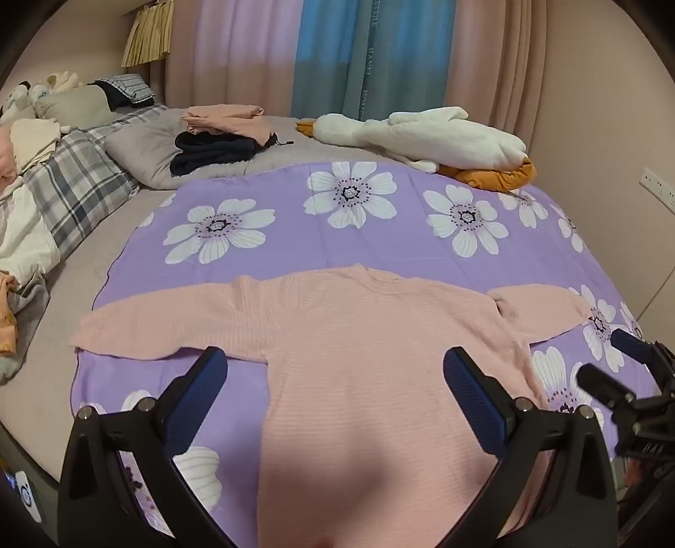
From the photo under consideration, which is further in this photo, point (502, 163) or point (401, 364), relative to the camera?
point (502, 163)

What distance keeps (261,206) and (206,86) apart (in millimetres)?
1135

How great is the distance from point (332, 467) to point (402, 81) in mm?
1575

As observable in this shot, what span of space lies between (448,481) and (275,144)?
917 mm

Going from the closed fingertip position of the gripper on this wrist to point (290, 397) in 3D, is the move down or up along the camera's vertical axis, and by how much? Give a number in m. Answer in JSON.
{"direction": "down", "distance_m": 0.095}

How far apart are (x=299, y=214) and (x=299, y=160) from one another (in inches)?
7.97

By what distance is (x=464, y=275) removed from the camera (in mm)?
454

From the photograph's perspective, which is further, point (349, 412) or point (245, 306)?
point (245, 306)

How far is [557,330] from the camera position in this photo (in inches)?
13.59

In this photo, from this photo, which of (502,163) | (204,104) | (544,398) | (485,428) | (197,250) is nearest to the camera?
(485,428)

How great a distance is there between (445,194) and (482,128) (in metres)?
0.292

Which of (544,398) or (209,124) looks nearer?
(544,398)

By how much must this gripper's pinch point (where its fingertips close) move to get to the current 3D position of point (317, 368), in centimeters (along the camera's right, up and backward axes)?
(-2.4, -7.2, -15.3)

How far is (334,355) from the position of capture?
300 millimetres

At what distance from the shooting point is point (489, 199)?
647 millimetres

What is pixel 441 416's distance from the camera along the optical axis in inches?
9.52

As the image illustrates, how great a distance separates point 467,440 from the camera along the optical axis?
0.217m

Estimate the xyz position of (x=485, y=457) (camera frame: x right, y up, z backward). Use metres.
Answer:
(0.162, -0.200, -0.198)

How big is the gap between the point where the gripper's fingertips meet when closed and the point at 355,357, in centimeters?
18.2

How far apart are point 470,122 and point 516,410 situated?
2.751ft

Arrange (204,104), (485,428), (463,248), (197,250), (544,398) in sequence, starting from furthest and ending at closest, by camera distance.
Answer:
1. (204,104)
2. (463,248)
3. (197,250)
4. (544,398)
5. (485,428)

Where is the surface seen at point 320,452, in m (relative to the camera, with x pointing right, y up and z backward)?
(-0.017, -0.171, -0.208)

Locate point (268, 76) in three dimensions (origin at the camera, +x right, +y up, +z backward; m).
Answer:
(-0.375, 1.070, -1.052)

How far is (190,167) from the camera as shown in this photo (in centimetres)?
61.9

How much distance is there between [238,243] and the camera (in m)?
0.464

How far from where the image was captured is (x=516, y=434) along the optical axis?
51mm

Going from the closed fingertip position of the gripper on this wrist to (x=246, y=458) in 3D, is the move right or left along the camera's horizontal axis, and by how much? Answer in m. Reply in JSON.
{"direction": "left", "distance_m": 0.089}
